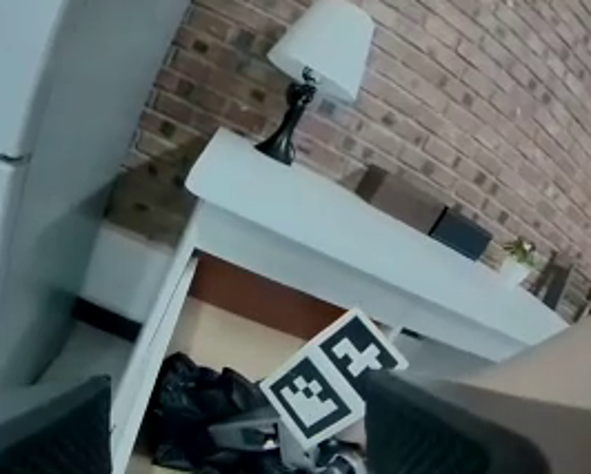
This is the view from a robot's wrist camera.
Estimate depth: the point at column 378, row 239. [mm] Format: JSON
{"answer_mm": 557}
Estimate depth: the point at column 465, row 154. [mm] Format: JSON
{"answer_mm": 1000}
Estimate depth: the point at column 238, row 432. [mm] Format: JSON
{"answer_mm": 300}
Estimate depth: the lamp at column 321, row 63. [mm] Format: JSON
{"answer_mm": 613}
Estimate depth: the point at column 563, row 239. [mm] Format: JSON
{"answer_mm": 1226}
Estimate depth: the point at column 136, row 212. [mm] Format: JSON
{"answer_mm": 892}
